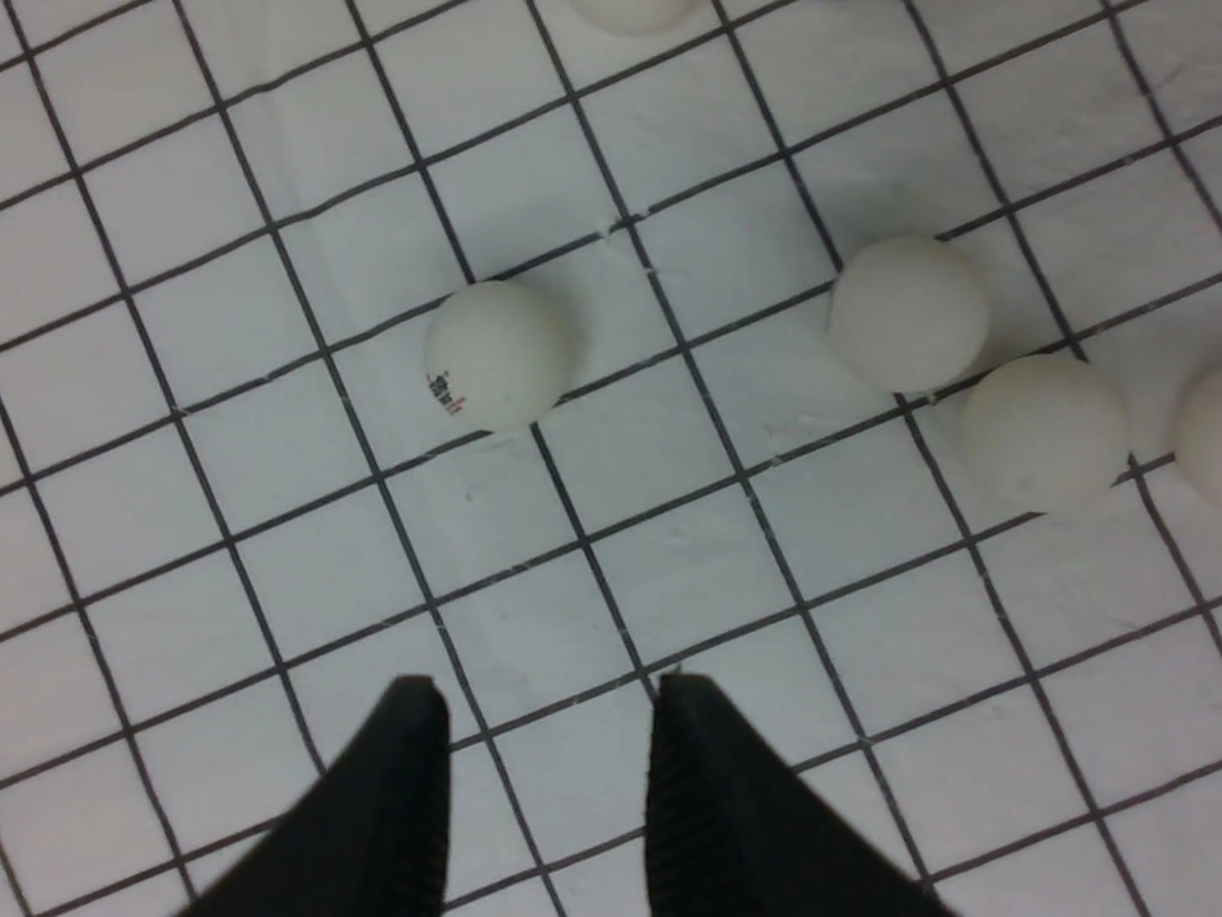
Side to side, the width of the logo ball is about 4.1 cm.
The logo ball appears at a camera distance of 28.8 cm.
